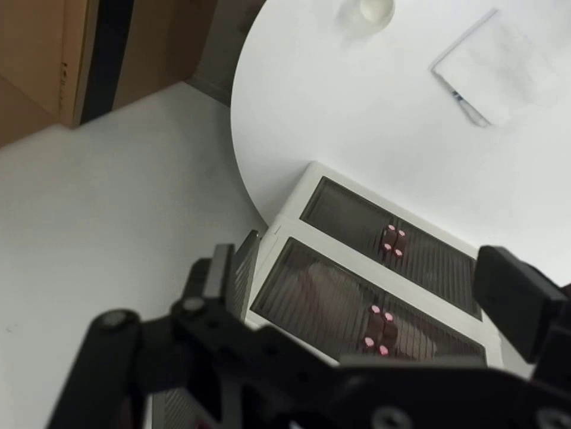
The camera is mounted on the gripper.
So how far away from us is pixel (53, 195) in this picture (millimetres)? Leave out the unit.
1070

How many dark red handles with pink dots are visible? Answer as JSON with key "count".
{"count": 2}

i need the depth for pixel (38, 334)
Measure in millimetres. Leave out the unit.
805

Work out which of the spot at pixel (246, 274) and pixel (95, 35) is closer to the camera.
spot at pixel (246, 274)

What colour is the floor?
The floor is a pale grey or off-white.

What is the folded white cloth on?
The round white table

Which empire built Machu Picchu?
The Inca Empire

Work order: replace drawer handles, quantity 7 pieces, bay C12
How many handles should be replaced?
The work order calls for 7 pieces.

